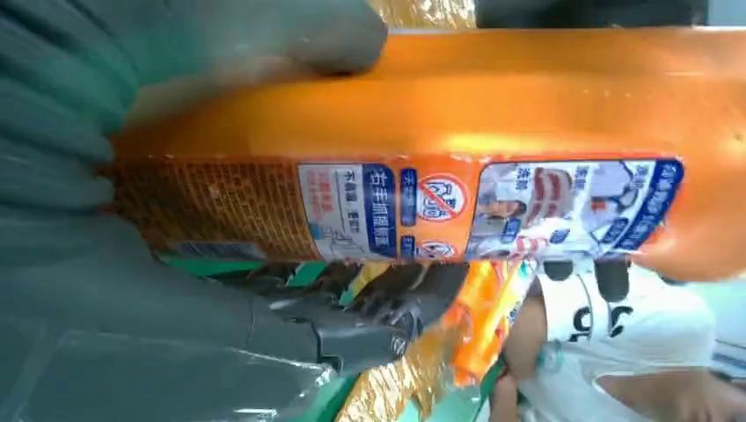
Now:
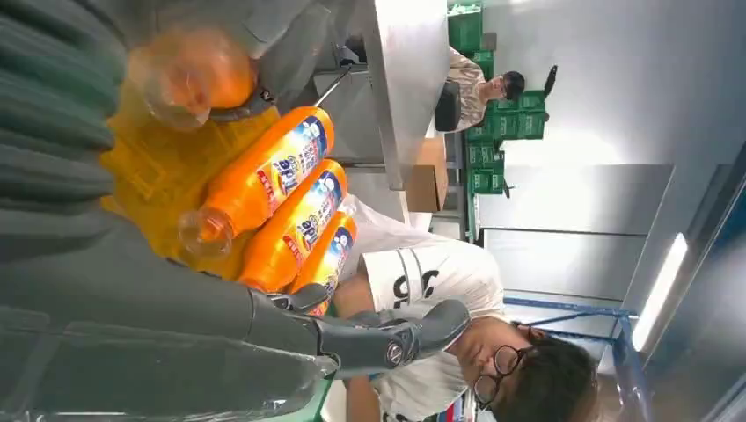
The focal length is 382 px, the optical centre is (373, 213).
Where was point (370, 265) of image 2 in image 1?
[548, 296]
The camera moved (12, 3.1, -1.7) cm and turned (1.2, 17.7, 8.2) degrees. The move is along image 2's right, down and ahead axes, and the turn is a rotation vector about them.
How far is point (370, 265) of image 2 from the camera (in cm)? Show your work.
In image 1: (548, 296)
Lens distortion: small
Corrected for the turn = (548, 296) rotated by (-1.2, -17.7, -8.2) degrees = (429, 281)
Parallax in x = 429 - 370 = 59 px
Pixels from centre = 429 - 373 = 56 px
Depth = (focal length × move right - pixels from centre × move ahead) / parallax = (382 × 12 - 56 × (-1.7)) / 59 = (4584 - (-95.2)) / 59 = 4679.2 / 59 = 79.3 cm
